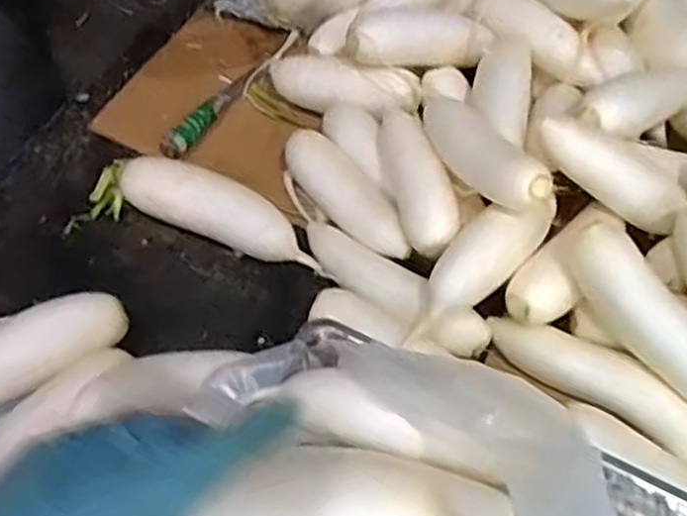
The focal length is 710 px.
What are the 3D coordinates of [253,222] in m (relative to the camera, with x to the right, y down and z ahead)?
(-0.087, -0.034, 0.683)

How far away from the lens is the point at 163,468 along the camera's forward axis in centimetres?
26.9

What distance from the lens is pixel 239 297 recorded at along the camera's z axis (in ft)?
2.25

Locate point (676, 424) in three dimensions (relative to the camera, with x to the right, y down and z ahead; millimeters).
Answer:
(268, 134, 579)

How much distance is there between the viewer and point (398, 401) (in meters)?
0.43

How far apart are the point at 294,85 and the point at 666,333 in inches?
18.23

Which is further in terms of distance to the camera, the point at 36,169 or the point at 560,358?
the point at 36,169

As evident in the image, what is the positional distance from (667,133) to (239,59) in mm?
496

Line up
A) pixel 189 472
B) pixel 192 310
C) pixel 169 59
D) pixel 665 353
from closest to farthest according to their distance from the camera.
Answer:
pixel 189 472 < pixel 665 353 < pixel 192 310 < pixel 169 59

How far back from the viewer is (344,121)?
75.1 centimetres

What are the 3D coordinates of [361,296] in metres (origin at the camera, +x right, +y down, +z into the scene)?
(0.016, 0.034, 0.626)

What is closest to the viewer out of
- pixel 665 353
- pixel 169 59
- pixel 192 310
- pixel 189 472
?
pixel 189 472

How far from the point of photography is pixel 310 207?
0.74 meters

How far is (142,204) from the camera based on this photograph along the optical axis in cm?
69.3

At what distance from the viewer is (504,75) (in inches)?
27.94

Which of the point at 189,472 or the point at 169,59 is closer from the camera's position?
the point at 189,472

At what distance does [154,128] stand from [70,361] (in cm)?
32.5

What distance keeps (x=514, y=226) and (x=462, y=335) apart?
10.4 cm

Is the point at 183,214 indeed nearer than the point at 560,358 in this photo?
No

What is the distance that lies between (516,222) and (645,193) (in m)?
0.14

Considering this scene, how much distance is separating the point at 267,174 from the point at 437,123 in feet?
0.65

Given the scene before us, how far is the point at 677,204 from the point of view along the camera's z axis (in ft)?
2.10

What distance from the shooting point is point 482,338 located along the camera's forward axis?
62.4 cm
